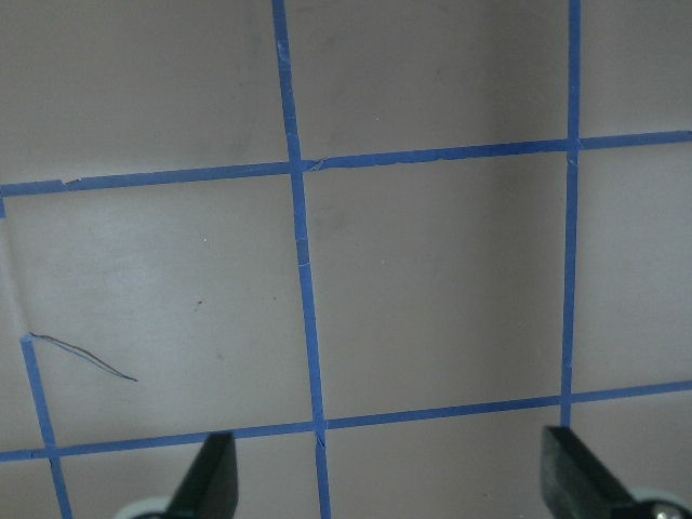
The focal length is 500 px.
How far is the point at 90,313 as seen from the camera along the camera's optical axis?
43.5cm

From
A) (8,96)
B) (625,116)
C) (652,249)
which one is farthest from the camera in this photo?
(652,249)

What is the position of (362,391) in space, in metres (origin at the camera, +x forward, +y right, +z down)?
(0.469, 0.013, 0.123)

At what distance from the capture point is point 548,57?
413 millimetres

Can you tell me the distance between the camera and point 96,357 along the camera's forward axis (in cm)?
44.4

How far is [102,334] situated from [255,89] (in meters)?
0.249

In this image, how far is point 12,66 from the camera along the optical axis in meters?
0.388

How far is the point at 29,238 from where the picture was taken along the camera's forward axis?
417mm

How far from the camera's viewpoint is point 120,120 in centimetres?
40.2

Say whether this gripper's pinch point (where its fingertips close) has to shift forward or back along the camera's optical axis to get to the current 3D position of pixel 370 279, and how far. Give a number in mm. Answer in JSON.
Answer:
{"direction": "forward", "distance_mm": 285}

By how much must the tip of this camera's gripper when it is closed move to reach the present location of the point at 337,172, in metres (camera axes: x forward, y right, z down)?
(0.262, -0.021, -0.131)

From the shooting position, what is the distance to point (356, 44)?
1.316 feet

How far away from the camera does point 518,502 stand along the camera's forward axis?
50.7 cm

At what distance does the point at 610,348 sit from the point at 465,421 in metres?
0.153

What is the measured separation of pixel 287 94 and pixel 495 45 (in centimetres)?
17.4

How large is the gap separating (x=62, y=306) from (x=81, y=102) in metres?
0.172

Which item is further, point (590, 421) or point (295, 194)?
point (590, 421)

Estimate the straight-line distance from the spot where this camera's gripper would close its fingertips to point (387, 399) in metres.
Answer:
0.322

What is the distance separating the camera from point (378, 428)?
1.569 ft

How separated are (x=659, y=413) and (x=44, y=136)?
2.010ft

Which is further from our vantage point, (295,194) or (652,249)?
(652,249)

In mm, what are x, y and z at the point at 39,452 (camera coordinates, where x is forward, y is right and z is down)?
(460, -284, 178)

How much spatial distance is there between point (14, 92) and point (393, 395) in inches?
16.01

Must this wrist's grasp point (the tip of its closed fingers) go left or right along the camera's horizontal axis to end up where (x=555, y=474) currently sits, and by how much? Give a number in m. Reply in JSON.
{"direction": "right", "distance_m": 0.044}

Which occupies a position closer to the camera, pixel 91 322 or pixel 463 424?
pixel 91 322

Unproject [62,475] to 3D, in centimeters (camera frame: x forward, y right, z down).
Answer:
(46.7, -26.7, 20.2)

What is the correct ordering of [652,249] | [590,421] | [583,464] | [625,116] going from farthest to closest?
[590,421] → [652,249] → [625,116] → [583,464]
